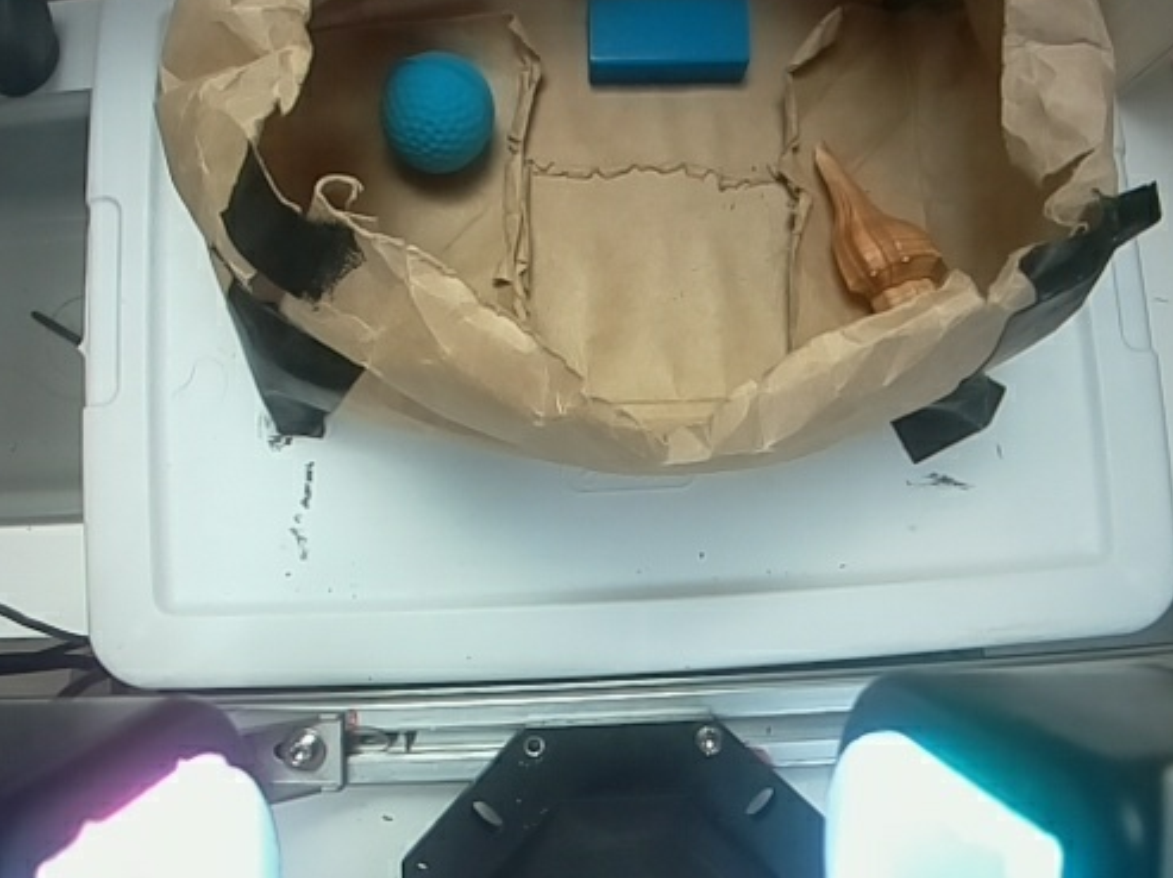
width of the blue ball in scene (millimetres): 42
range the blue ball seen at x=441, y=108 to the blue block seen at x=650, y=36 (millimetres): 87
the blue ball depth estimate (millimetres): 288
